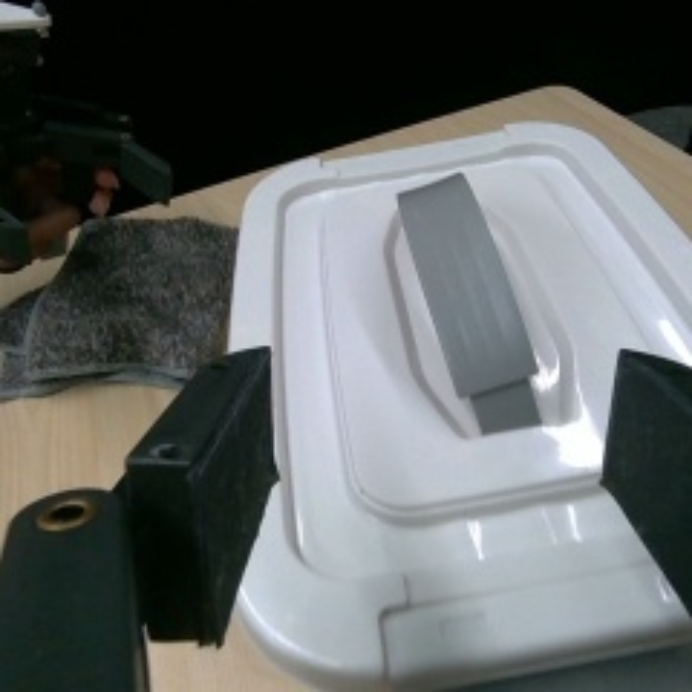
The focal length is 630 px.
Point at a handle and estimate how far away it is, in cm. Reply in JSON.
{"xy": [468, 304], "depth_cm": 18.4}
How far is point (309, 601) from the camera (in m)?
0.149
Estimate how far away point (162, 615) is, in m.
0.073
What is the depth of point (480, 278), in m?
0.186
